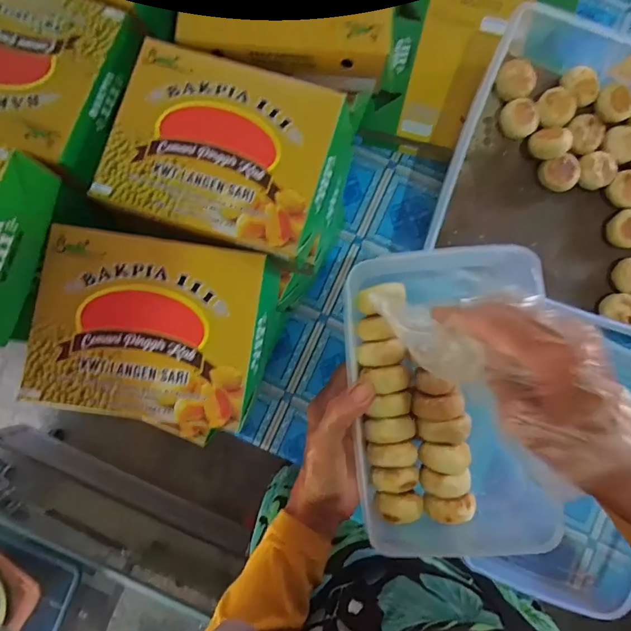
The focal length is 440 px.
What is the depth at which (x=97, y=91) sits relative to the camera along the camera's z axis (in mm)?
321

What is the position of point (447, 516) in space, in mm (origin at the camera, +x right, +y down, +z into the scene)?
(105, 161, 351)

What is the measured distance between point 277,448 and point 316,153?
330 mm

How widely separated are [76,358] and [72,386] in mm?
19

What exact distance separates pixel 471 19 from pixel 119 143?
0.442 meters

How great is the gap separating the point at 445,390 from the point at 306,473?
127 mm

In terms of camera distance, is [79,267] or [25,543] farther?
[25,543]

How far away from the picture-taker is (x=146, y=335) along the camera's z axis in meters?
0.305

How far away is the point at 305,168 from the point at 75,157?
6.64 inches

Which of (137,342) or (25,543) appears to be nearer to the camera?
(137,342)

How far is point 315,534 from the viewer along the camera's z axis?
33.6cm

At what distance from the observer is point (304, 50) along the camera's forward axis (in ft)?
1.063

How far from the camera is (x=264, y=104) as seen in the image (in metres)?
0.315

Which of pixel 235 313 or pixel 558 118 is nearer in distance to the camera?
pixel 235 313

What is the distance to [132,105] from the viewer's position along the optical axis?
1.034ft

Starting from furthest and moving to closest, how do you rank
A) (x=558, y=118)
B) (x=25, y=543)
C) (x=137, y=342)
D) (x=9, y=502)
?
(x=9, y=502)
(x=25, y=543)
(x=558, y=118)
(x=137, y=342)

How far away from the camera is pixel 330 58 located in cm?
32.6

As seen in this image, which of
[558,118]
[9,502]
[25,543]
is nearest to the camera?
[558,118]

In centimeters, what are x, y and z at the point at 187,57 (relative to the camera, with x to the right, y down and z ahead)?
(-9.3, -18.8, 32.0)

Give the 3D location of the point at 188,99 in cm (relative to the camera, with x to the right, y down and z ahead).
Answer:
(-9.1, -15.6, 31.6)

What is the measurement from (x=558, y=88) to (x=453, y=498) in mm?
443

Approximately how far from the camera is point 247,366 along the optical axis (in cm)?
30.8

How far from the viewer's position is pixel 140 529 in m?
1.018
